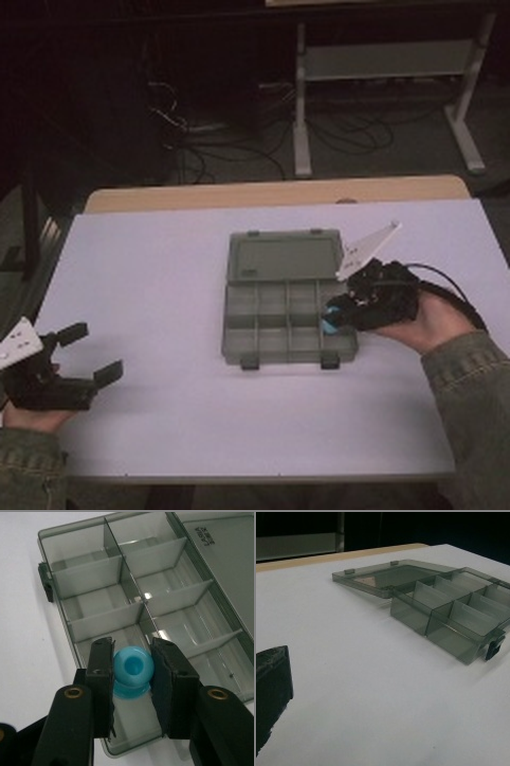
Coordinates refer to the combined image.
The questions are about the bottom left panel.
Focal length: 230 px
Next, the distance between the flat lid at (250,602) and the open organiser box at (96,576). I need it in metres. I'd say 0.158 metres.
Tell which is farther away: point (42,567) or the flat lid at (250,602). The more distant is the flat lid at (250,602).
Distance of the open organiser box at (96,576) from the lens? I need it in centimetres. I'd say 21.3 centimetres.
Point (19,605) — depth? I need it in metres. Estimated at 0.220 metres.
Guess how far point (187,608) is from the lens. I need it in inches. 9.2 inches.
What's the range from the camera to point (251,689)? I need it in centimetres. 20.9 centimetres from the camera.
